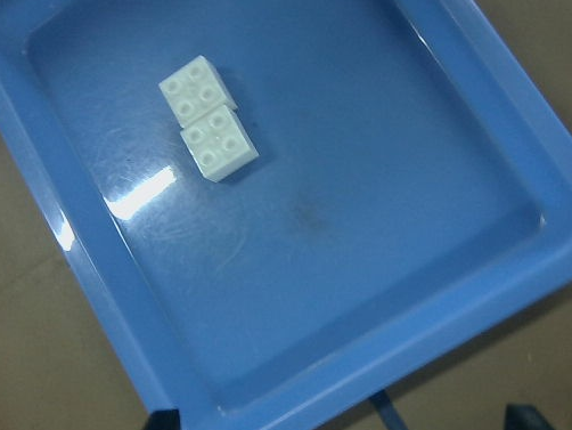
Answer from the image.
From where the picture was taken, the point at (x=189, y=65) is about 31.7 cm away.
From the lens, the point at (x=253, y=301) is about 31.5 cm away.
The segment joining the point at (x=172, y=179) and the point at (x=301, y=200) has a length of 8.4 cm.
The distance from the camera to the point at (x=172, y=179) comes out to 33.5 cm.
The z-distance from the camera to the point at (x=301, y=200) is 31.4 cm.
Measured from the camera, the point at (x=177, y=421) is 14.0 cm away.
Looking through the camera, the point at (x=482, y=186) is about 28.9 cm away.
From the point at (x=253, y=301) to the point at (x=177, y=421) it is 17.5 cm.
